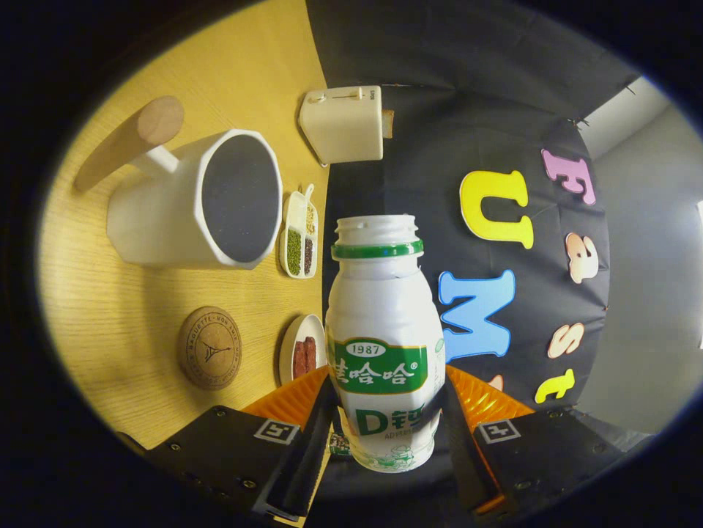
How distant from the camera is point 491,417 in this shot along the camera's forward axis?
6.5 cm

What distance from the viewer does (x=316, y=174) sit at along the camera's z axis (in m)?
0.725

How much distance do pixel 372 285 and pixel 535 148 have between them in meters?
1.277

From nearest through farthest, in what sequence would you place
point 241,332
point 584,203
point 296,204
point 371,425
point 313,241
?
point 371,425 < point 241,332 < point 296,204 < point 313,241 < point 584,203

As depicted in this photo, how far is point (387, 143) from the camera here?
0.847 m

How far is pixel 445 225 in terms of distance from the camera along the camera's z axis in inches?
30.85

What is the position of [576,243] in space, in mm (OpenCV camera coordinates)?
(974, -124, 704)

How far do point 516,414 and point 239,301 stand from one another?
1.073ft

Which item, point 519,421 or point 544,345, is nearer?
point 519,421

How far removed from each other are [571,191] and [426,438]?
1.295 meters

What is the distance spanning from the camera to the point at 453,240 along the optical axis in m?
0.773

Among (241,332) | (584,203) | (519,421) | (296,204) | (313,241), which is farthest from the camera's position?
(584,203)

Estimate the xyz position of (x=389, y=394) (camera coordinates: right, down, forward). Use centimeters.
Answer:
(1.4, 6.3, 8.6)

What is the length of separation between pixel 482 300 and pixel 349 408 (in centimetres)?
78.5

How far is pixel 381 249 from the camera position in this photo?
0.091m

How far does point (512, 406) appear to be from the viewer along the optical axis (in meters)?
0.068

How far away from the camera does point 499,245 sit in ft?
2.460

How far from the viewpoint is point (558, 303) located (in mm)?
685

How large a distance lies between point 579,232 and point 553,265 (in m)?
0.284

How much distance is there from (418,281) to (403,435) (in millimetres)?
92

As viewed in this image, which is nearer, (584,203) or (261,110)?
(261,110)

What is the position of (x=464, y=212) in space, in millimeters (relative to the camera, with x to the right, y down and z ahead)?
(401, -220, 782)

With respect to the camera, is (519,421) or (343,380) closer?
(519,421)
